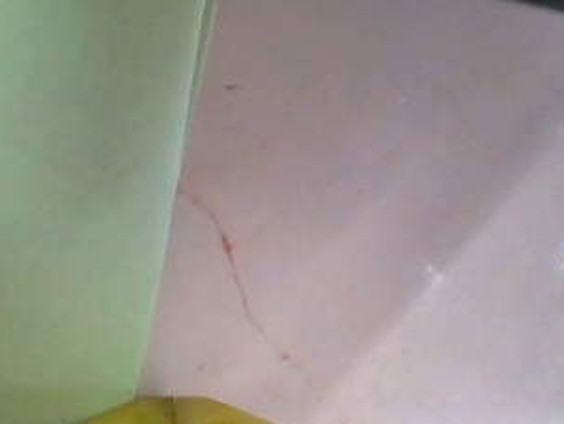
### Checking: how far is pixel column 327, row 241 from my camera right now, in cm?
11.0 cm

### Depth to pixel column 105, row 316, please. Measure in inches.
3.3 in

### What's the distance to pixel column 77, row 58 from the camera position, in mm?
72 mm

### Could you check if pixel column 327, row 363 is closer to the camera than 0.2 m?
yes

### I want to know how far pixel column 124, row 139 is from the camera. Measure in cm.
7.9 cm

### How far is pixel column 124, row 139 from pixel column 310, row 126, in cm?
3.0 cm

